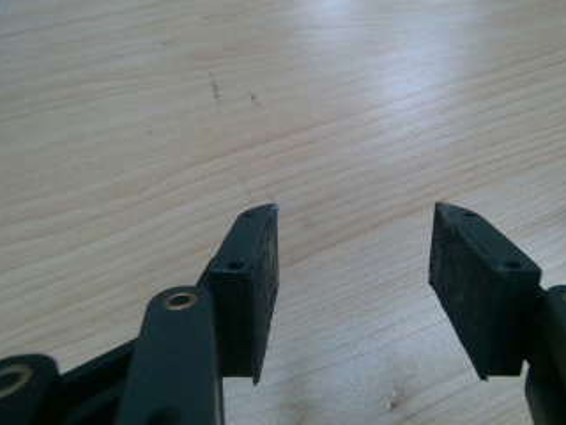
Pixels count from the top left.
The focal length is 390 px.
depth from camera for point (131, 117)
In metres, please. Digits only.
0.237
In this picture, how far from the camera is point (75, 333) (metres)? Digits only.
0.157
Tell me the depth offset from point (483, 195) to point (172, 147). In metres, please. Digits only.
0.044
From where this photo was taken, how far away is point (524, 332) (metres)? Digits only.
0.070
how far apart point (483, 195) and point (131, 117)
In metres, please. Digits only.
0.201
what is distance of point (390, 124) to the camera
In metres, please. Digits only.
0.210
